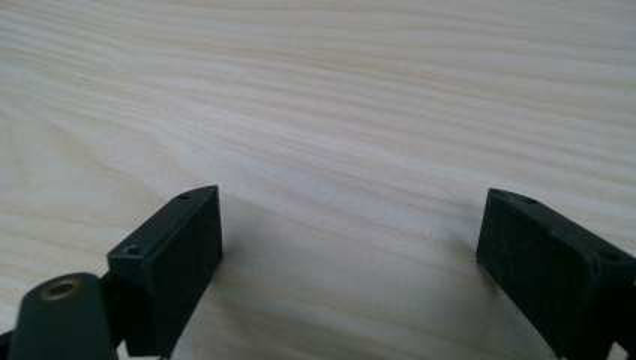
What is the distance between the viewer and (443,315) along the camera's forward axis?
0.304 feet

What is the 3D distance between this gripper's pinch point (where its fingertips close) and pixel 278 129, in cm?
3.7

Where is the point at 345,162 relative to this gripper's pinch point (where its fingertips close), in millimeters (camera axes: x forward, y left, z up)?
(5, -1, 13)

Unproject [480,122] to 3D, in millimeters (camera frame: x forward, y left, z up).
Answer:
(127, -64, 22)

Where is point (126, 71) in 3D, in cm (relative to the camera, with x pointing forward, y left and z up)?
(14.0, 8.2, 4.7)

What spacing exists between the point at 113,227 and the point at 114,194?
0.01 meters

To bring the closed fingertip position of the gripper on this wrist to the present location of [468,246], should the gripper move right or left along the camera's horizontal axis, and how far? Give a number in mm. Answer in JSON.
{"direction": "right", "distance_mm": 39}

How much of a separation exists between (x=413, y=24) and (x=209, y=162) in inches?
4.54

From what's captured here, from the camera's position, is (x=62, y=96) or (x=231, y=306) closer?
(x=231, y=306)

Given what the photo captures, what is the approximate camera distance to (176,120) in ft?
0.42

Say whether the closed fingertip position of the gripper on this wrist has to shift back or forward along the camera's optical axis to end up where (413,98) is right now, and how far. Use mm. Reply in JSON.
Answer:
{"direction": "forward", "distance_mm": 20}

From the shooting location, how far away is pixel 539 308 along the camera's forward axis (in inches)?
2.68

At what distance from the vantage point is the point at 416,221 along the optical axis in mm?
107

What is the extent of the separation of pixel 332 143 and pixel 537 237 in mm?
72

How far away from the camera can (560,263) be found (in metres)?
0.06

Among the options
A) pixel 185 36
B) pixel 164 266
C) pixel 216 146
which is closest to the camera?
pixel 164 266

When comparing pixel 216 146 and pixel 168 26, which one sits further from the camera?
pixel 168 26

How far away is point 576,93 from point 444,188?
7.7cm

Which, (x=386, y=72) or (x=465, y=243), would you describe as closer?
(x=465, y=243)

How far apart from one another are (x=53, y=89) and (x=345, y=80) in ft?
0.40

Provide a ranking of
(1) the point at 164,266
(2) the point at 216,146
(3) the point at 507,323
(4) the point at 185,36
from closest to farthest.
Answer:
(1) the point at 164,266 → (3) the point at 507,323 → (2) the point at 216,146 → (4) the point at 185,36

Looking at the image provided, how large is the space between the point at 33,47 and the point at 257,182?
5.05 inches

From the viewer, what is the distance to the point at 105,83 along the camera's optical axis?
0.448ft

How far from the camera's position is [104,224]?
4.17 inches

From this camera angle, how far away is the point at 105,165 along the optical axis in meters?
0.12

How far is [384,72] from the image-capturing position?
140mm

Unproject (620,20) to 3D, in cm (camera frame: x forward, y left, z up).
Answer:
(15.7, -14.6, 7.7)
